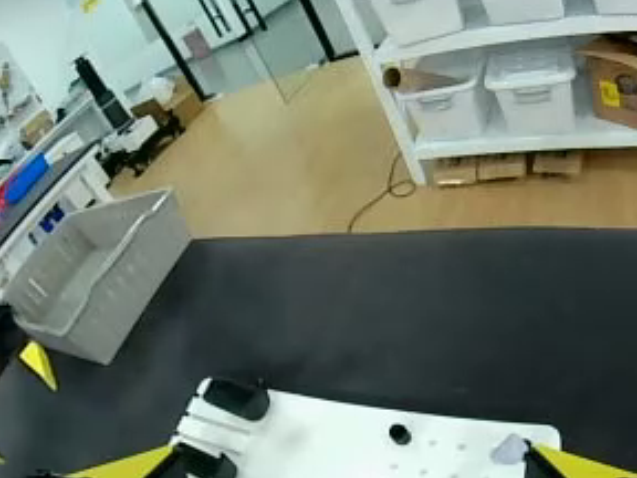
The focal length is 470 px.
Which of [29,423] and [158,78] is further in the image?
[158,78]

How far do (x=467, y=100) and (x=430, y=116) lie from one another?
0.537ft

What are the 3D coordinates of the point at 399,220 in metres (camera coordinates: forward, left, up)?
(1.742, -0.301, 0.072)

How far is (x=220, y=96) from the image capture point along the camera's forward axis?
4326 millimetres

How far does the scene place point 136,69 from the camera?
14.346 feet

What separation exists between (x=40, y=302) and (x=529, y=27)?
1.41m

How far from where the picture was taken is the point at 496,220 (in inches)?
59.47

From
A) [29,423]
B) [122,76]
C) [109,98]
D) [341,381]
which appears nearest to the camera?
[341,381]

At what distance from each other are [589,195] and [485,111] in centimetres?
48.2

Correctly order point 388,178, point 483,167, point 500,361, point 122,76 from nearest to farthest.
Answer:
point 500,361
point 483,167
point 388,178
point 122,76

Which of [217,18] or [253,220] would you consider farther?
[217,18]

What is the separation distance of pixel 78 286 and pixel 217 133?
2.90m

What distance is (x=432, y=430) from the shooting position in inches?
10.63

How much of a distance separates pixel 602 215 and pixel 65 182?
6.324ft

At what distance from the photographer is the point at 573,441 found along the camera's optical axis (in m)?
0.22

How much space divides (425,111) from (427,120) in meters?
0.04

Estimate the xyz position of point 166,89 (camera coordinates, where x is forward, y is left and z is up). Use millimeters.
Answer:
(3965, 1389, 1371)

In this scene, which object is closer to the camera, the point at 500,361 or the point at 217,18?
the point at 500,361

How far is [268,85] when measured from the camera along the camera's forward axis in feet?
12.73

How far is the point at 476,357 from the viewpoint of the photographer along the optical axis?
301 mm

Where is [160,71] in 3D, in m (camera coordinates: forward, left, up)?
(4.330, 1.609, 1.698)

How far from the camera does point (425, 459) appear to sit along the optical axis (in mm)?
256

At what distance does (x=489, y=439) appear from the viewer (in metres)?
0.25
